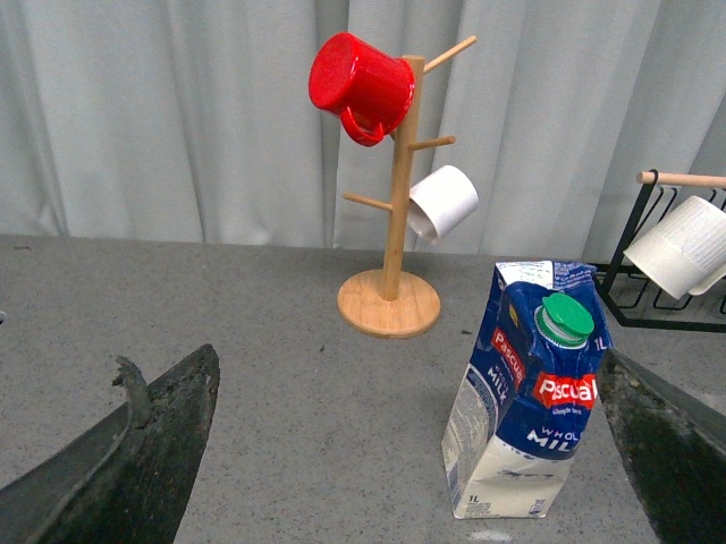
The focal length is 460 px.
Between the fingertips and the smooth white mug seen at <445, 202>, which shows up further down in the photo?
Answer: The fingertips
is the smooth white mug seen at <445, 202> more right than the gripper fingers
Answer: Yep
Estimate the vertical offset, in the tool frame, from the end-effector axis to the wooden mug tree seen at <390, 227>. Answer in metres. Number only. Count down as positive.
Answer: +0.137
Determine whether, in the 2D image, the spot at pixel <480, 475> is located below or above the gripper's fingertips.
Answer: Below
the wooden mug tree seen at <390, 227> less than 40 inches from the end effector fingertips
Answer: Yep
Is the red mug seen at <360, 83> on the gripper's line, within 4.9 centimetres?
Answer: Yep
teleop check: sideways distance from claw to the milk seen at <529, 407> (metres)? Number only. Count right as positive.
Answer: +0.090
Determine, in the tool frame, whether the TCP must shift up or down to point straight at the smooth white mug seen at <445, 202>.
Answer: down
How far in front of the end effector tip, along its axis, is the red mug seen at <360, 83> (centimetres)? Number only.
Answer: 32.5
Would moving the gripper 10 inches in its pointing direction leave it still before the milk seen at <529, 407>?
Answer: Nope
